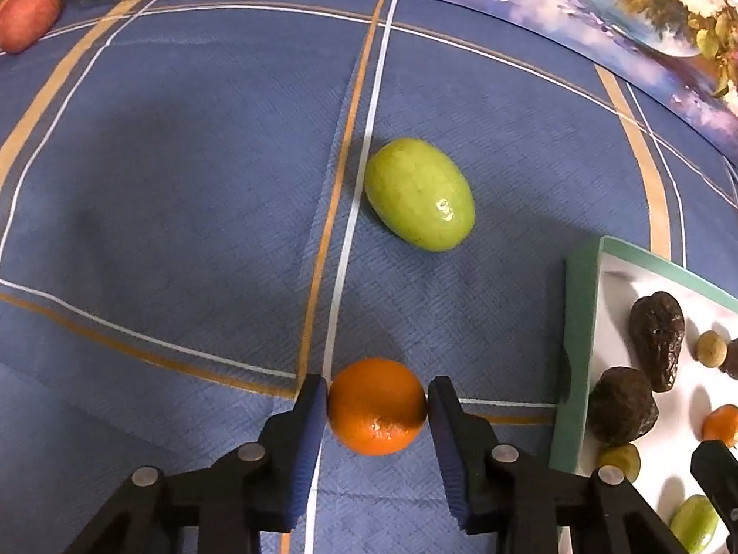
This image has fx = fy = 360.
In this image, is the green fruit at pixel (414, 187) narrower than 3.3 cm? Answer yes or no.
No
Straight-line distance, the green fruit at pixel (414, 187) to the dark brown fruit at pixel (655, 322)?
The distance is about 14.2 cm.
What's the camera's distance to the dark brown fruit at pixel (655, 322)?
Close to 14.2 cm.
